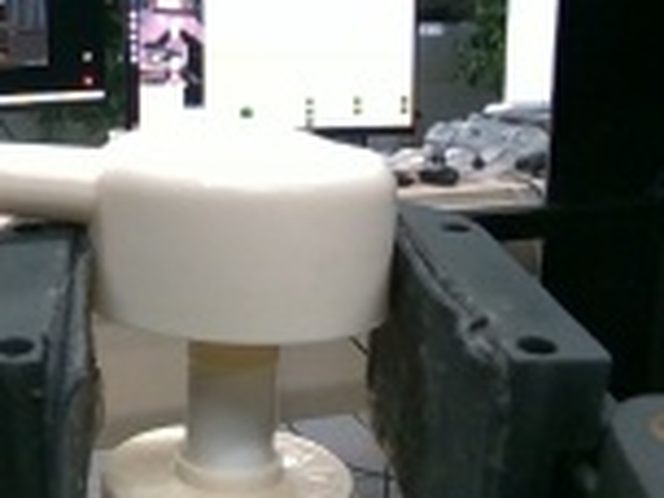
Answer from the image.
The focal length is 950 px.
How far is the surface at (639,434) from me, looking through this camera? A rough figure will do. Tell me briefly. Estimated at 0.08 m.
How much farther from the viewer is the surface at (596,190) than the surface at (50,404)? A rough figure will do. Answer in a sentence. My estimate is 1.32 m.
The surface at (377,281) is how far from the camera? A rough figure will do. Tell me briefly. Around 0.10 m.
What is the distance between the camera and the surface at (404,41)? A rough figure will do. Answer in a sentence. The surface at (404,41) sits about 1.95 m away.
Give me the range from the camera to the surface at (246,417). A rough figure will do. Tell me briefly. 0.10 m, roughly.
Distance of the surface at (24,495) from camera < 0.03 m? No
